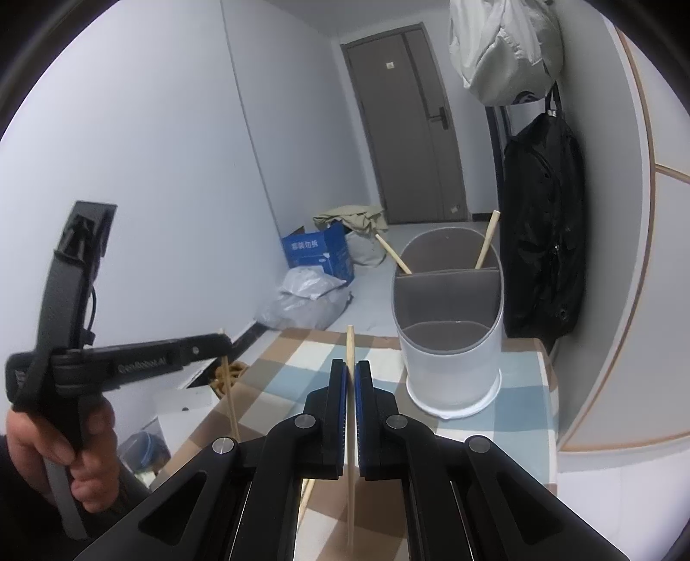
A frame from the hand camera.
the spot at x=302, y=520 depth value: 16.9 cm
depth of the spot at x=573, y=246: 28.9 cm
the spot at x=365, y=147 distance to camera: 210.1 cm
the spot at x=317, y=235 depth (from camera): 125.7 cm
